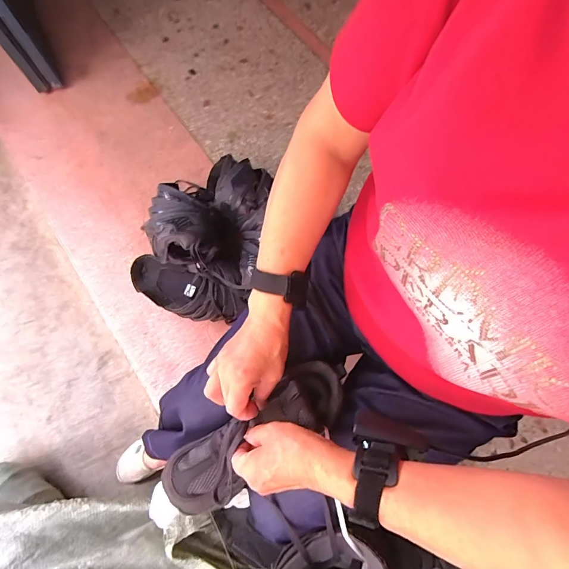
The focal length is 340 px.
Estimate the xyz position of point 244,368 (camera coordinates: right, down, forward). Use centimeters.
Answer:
(-4.2, 8.7, 35.6)

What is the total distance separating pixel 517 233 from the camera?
158 mm

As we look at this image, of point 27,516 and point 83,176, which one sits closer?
point 27,516

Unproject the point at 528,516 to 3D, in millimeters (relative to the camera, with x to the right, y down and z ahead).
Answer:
(158, 150, 222)

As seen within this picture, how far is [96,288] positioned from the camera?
3.113 ft

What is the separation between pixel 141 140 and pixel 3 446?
0.937 meters

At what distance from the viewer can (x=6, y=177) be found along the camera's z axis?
1082 mm

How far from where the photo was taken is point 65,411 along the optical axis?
2.850 ft

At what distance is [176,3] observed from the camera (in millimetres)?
1330

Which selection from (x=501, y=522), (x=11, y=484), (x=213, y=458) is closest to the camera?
(x=501, y=522)

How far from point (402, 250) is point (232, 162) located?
2.363 feet

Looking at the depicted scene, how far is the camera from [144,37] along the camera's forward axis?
1.286 meters

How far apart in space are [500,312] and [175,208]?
0.716 m

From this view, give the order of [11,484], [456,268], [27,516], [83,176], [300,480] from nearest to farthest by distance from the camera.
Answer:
1. [456,268]
2. [300,480]
3. [27,516]
4. [11,484]
5. [83,176]

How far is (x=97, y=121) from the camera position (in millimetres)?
1116

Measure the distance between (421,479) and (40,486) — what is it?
2.841 ft

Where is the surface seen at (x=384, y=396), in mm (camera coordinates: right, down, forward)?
(129, 144, 441)

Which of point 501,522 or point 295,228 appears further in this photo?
point 295,228

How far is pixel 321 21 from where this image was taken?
1.315 meters

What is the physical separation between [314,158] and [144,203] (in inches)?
33.75

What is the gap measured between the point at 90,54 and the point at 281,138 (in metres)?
0.738

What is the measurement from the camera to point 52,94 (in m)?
1.133

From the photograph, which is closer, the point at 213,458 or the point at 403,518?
the point at 403,518
